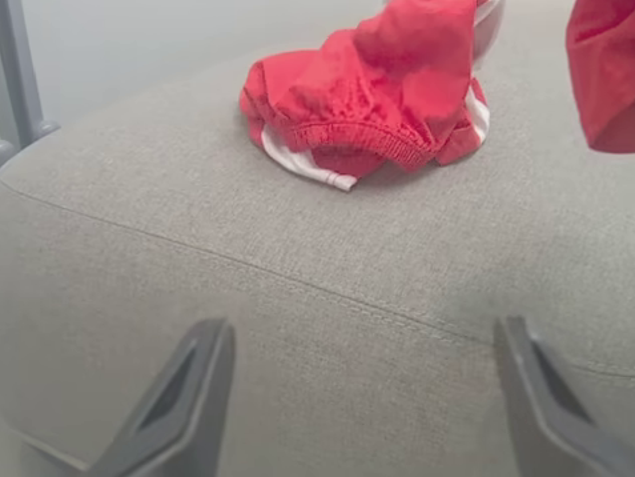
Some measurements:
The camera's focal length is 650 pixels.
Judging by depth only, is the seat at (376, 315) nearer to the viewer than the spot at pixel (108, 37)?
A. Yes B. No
A

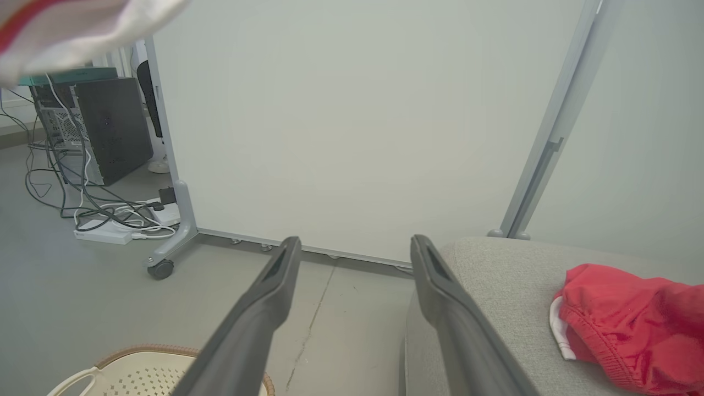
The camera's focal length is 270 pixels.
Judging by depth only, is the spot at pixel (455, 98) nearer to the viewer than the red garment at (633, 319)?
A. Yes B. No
B

